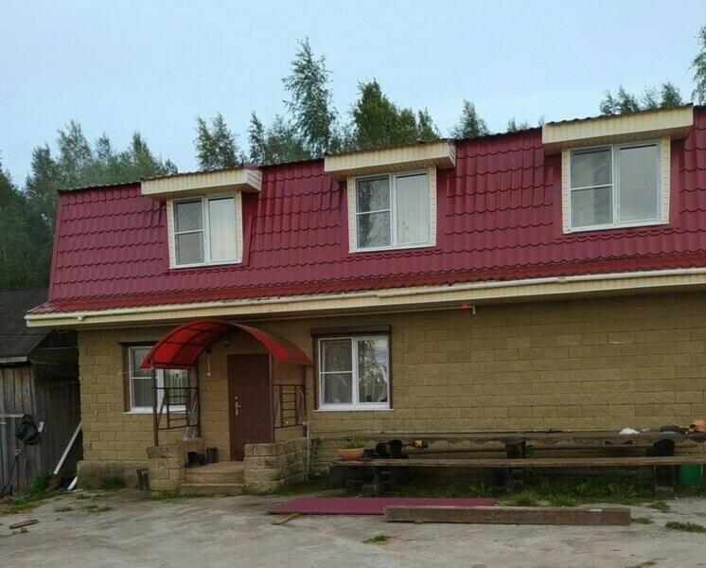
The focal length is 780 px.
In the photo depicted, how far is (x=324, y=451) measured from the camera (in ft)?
44.3

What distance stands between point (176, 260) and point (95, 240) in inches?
73.3

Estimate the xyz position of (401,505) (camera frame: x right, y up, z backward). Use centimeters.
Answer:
(65, -293, -1032)

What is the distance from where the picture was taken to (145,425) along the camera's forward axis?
14633mm

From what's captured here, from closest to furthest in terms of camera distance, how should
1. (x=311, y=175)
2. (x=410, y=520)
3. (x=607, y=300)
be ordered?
1. (x=410, y=520)
2. (x=607, y=300)
3. (x=311, y=175)

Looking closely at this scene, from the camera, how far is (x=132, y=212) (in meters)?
15.2

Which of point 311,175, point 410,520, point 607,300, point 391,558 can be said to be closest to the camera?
point 391,558

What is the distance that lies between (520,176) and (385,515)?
19.8 feet

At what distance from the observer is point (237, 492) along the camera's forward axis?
494 inches

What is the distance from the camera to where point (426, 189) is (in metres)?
13.3

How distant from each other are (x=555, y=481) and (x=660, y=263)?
11.6ft

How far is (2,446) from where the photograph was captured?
625 inches

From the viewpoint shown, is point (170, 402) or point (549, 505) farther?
point (170, 402)

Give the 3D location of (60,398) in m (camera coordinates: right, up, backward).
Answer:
(-6.13, -2.39, -16.33)

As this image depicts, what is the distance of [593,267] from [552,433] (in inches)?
99.5

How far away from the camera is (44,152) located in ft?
148

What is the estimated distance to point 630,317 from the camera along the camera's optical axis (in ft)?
38.9

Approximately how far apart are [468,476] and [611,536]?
432cm

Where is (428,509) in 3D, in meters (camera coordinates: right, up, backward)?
(0.91, -2.73, -9.45)

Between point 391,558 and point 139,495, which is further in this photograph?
point 139,495

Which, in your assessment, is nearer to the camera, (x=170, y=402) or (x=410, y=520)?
(x=410, y=520)

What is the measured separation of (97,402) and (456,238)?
760 cm

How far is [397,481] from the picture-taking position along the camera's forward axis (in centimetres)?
1203
